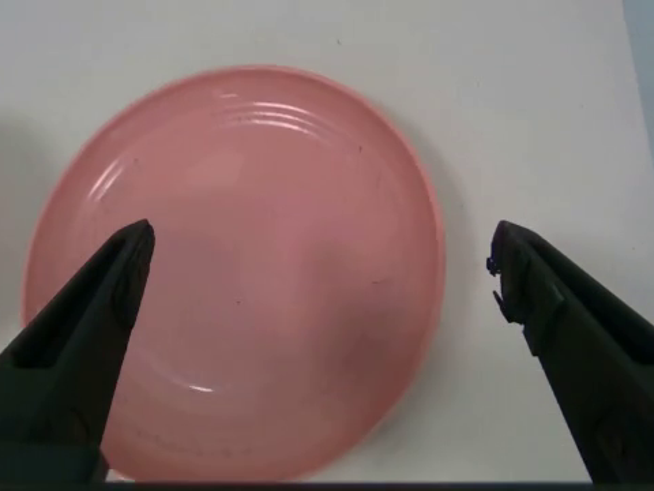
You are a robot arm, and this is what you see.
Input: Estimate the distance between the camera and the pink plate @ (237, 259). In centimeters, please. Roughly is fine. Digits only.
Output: 18
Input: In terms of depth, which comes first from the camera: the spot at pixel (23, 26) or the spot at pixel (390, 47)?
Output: spot at pixel (390, 47)
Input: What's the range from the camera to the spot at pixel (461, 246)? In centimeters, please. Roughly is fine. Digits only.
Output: 16
